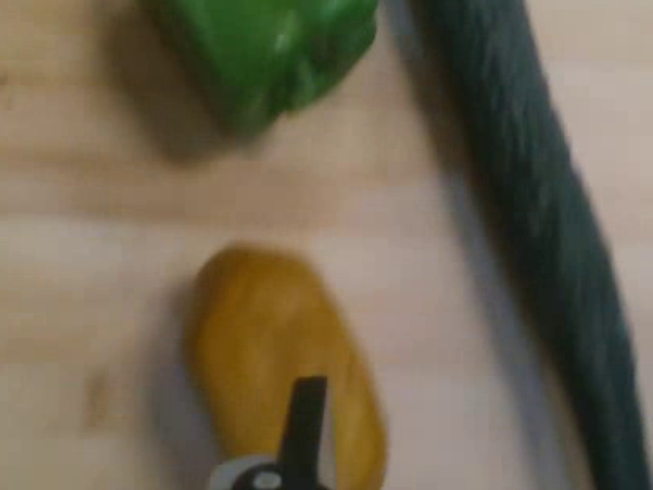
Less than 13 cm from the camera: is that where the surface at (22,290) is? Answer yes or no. no
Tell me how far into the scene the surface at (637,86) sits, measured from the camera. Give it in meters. Depth: 0.376 m.
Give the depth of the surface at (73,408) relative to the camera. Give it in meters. Approximately 0.321 m.
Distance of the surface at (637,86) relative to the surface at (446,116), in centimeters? Approximately 8.0 cm.
